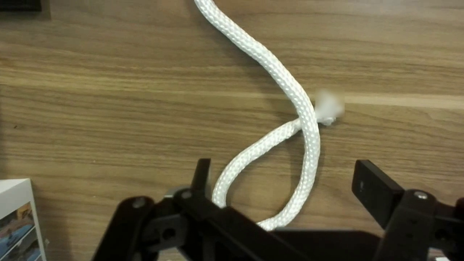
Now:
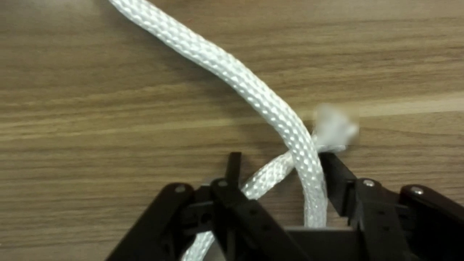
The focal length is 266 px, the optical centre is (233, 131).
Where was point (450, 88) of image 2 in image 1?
[404, 90]
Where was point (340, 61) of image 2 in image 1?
[335, 64]
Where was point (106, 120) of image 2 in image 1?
[180, 84]
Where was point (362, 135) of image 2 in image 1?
[345, 114]
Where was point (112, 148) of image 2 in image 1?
[180, 104]
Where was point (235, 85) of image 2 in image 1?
[270, 70]
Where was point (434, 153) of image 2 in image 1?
[391, 133]
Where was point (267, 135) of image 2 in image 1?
[283, 107]
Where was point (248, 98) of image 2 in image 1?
[278, 79]
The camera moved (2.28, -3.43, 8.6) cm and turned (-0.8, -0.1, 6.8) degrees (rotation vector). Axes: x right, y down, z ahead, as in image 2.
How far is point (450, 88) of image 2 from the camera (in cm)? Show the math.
In image 1: (404, 90)
Lens distortion: small
Without the rotation = (404, 90) rotated by (0.8, 0.1, -6.8) degrees = (399, 66)
Shift in x = 399 - 450 = -51 px
Pixels from centre = 399 - 233 = 166 px
Depth = (focal length * move right - pixels from centre * move ahead) / shift = (266 * 2.28 - 166 * 8.6) / (-51) = (606.48 - 1427.6) / (-51) = -821.12 / (-51) = 16.1 cm
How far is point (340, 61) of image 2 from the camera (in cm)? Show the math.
In image 1: (335, 64)
Lens distortion: small
Without the rotation = (335, 64) rotated by (0.8, 0.1, -6.8) degrees = (327, 48)
Shift in x = 327 - 340 = -13 px
Pixels from centre = 327 - 233 = 94 px
Depth = (focal length * move right - pixels from centre * move ahead) / shift = (266 * 2.28 - 94 * 8.6) / (-13) = (606.48 - 808.4) / (-13) = -201.92 / (-13) = 15.5 cm
